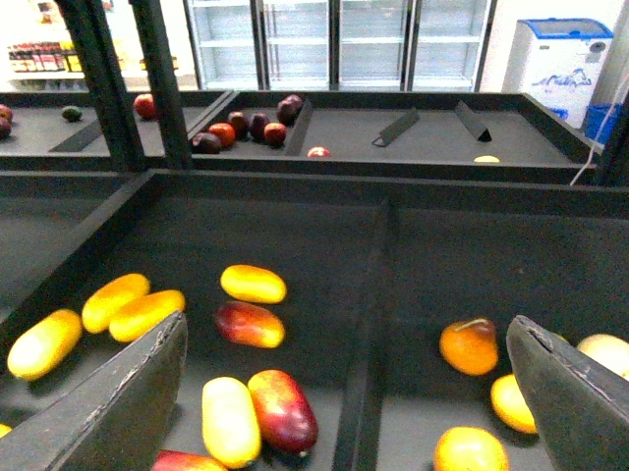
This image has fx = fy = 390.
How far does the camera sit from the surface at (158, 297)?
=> The surface at (158, 297) sits about 63.5cm away.
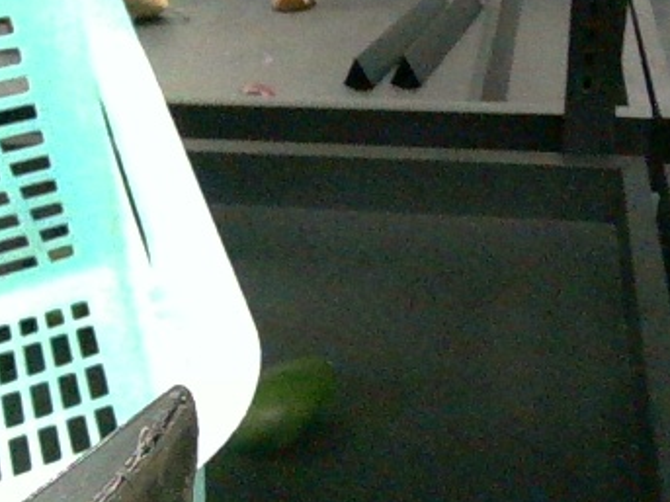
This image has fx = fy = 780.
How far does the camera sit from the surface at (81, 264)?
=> The surface at (81, 264) sits about 46.4cm away.
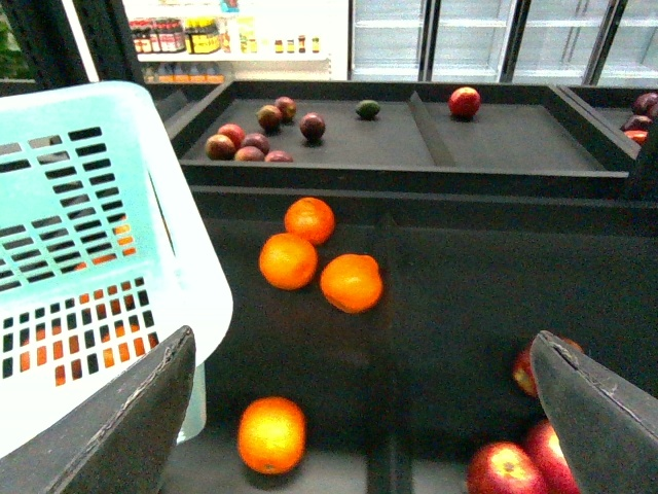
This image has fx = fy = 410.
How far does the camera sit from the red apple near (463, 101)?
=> The red apple near (463, 101) sits about 107.4cm away.
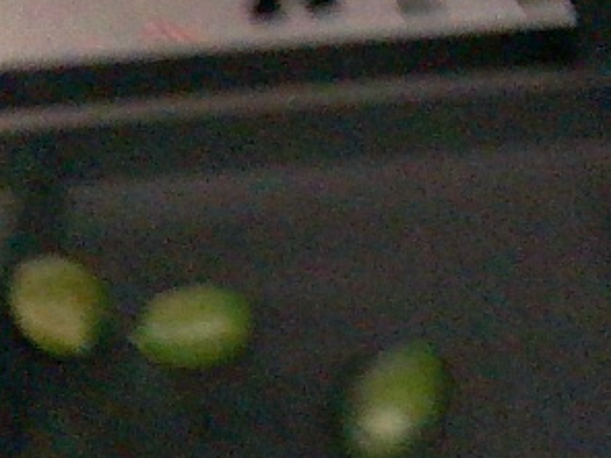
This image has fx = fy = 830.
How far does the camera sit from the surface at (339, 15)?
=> The surface at (339, 15) sits about 102.7cm away.
